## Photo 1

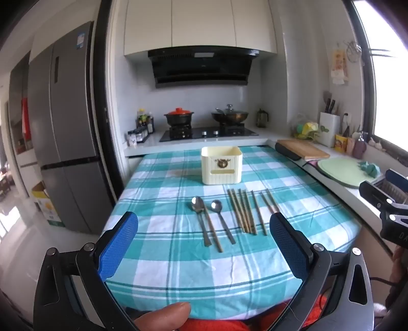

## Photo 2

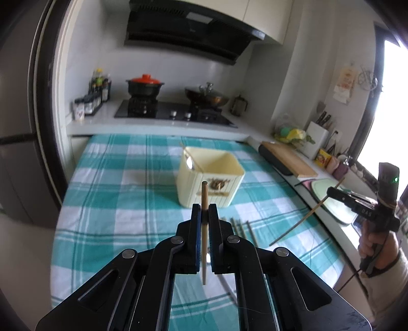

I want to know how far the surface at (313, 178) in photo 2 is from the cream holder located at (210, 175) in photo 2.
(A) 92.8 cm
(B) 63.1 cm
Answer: B
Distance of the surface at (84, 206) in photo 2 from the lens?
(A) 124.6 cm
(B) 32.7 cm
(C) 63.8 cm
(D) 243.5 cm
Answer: B
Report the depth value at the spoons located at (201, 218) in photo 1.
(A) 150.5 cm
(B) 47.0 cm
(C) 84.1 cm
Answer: B
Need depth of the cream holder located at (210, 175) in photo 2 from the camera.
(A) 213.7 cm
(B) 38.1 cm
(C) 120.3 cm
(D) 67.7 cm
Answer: B
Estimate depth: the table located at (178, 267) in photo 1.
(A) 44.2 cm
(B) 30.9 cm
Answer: B
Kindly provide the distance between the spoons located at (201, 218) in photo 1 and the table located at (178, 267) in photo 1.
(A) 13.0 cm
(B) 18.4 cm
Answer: B
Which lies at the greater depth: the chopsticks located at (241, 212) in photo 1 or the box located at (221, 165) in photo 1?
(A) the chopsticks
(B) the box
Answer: B
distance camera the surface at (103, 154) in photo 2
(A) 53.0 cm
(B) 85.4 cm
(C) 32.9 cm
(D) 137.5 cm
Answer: A
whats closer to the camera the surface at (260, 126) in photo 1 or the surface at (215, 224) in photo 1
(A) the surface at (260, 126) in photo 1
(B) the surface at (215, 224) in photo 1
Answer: B
